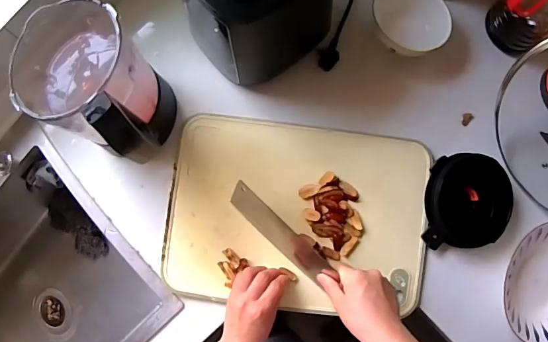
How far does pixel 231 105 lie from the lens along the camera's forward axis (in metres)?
0.618

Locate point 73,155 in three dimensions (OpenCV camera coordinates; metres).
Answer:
(-0.334, -0.027, 0.623)

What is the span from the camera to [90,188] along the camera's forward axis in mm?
609

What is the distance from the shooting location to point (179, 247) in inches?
23.30

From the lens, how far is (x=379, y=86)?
2.035 ft

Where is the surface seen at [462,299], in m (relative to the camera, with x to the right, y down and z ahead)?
(0.302, 0.207, 0.584)

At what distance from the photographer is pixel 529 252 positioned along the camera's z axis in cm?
55.7

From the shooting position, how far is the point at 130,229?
60.0 cm

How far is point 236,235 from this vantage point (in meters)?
0.587

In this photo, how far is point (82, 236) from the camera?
0.775m

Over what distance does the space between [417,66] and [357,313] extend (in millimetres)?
405

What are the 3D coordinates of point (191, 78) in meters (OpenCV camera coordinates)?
(-0.134, -0.150, 0.642)

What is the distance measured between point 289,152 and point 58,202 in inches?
20.38

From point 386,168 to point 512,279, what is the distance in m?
0.284

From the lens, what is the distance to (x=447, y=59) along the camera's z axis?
0.631m
